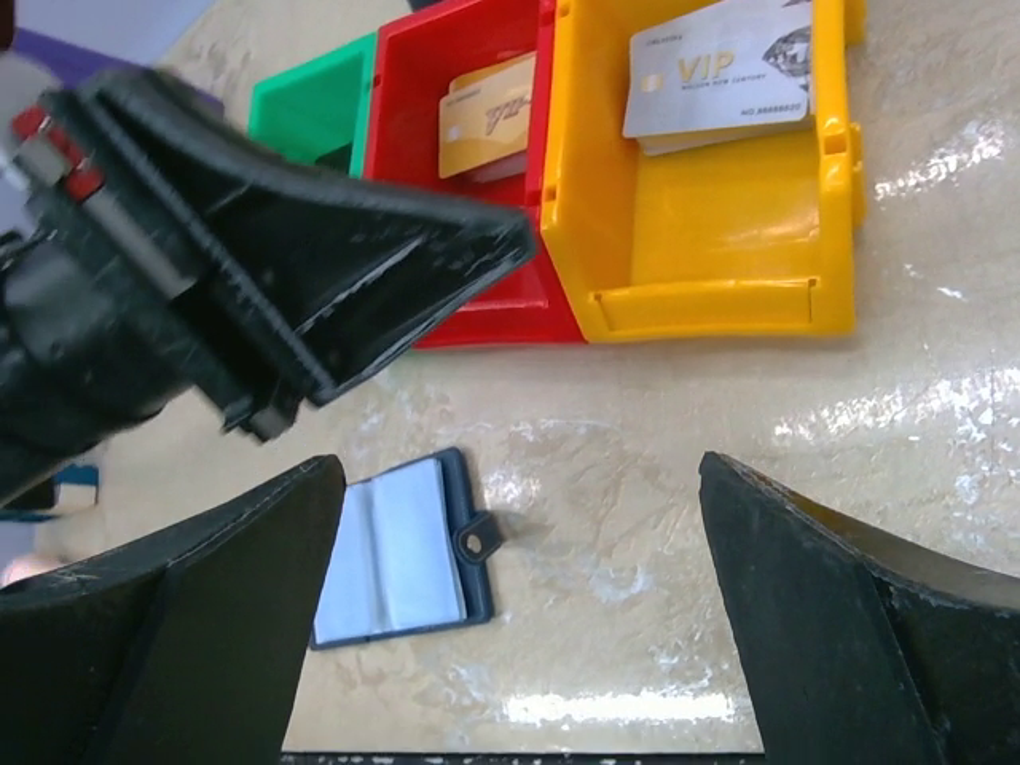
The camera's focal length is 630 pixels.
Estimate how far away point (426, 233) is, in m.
0.19
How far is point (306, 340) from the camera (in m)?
0.18
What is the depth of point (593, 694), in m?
0.32
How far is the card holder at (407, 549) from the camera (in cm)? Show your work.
Actual size ≈ 10.0 cm
Edge pixels: (388, 470), (414, 632)
Size in pixels = sqrt((414 - 388)^2 + (632 - 470)^2) = 164 px
Distance = focal length * actual size / size in pixels = 630 * 10.0 / 164 = 38.4 cm
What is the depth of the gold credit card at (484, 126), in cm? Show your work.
Actual size ≈ 6.4 cm
Edge pixels: (482, 181), (487, 68)
Size in pixels = sqrt((487 - 482)^2 + (181 - 68)^2) = 113 px
Distance = focal length * actual size / size in pixels = 630 * 6.4 / 113 = 35.7 cm
